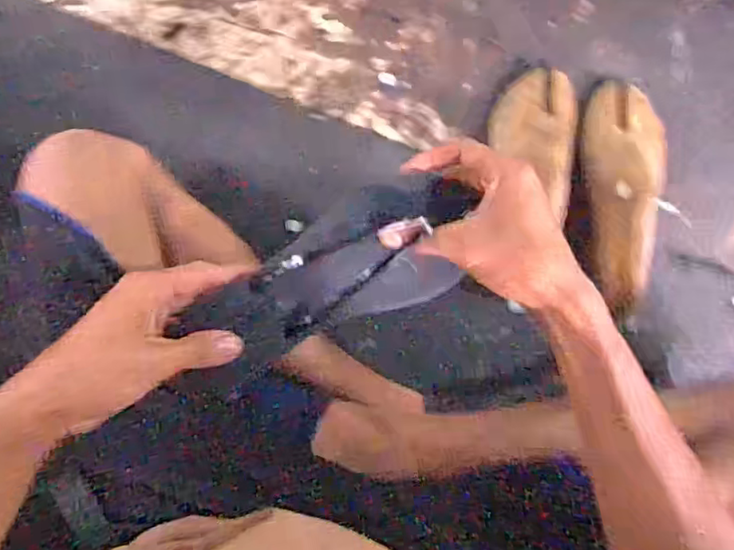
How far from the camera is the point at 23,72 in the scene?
1.871 feet

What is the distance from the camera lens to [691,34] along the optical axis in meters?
0.66

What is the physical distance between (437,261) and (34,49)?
437 mm

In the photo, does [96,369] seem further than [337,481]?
No

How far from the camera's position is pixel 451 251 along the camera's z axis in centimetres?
44.4

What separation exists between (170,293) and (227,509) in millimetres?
155

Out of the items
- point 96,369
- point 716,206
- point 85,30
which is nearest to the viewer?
point 96,369

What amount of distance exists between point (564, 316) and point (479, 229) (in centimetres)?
8.1

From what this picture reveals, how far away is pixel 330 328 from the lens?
0.46 m

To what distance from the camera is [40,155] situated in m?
0.51

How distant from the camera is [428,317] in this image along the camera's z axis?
1.507ft

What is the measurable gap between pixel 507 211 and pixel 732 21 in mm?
407

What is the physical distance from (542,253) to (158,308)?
0.26 meters

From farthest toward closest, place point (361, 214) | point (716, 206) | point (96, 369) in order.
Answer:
1. point (716, 206)
2. point (361, 214)
3. point (96, 369)

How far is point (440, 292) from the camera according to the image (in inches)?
17.79

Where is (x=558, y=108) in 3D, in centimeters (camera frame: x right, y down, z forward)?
(19.3, -16.8, 64.1)

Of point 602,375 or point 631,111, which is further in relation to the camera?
point 631,111

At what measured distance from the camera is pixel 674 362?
2.082ft

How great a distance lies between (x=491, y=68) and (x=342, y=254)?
0.32 m

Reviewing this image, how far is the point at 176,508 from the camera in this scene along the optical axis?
16.28 inches

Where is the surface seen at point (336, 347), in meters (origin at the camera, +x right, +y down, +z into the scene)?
(-0.023, 0.054, 0.466)

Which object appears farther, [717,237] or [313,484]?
[717,237]

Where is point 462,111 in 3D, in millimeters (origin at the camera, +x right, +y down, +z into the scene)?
(98, -168, 650)
